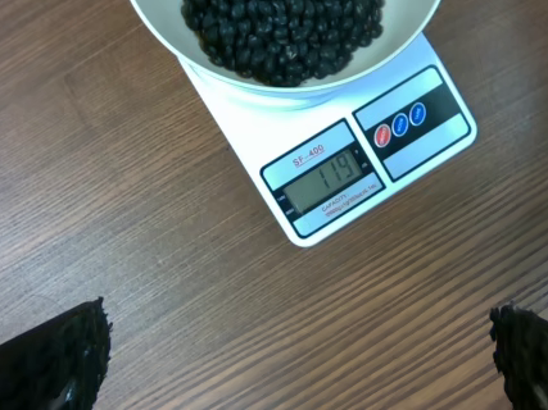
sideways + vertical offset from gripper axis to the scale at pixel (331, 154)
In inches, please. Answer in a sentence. In gripper coordinates, pointing the fingers straight at the scale at pixel (331, 154) calls for a shift of 0.5 in right and 1.4 in down.
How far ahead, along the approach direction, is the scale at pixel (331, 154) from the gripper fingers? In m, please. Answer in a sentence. Along the gripper's pointing direction, the scale at pixel (331, 154) lies ahead of the fingertips by 0.187 m.
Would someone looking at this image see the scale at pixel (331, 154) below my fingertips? No.
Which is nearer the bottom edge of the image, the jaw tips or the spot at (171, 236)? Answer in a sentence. The jaw tips are closer to the bottom edge than the spot at (171, 236).
